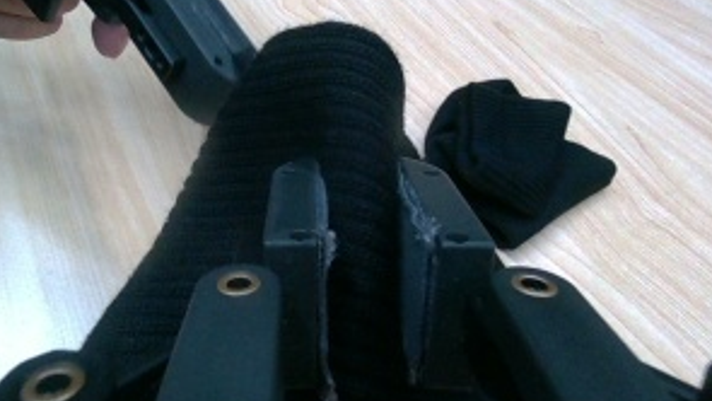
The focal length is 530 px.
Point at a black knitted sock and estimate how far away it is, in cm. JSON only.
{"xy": [527, 175], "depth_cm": 24.5}
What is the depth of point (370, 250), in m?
0.090
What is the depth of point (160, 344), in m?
0.084
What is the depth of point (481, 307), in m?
0.070
